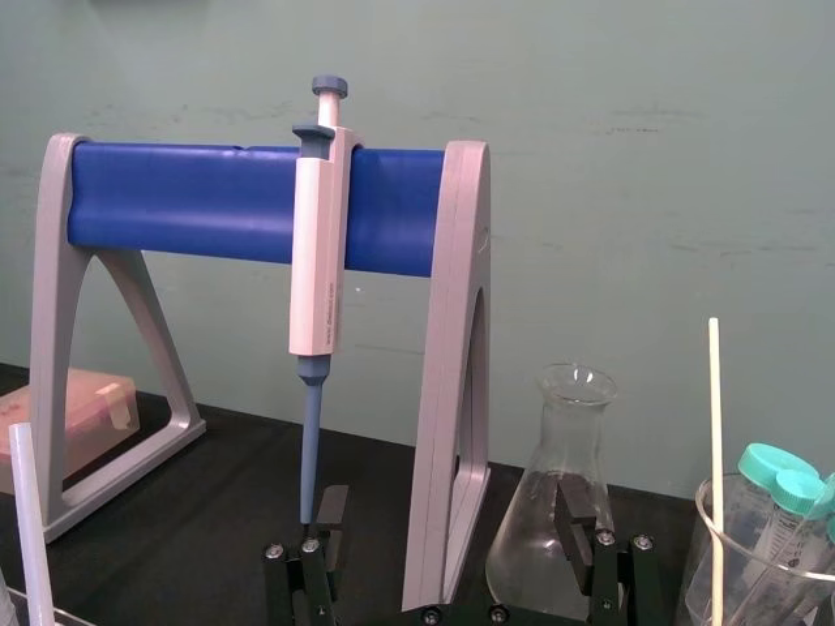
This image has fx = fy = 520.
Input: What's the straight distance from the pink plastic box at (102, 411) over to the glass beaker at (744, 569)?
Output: ~49.1 cm
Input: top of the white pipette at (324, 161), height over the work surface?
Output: ~29.7 cm
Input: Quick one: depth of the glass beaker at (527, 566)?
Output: ~28.9 cm
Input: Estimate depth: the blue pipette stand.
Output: ~27.6 cm
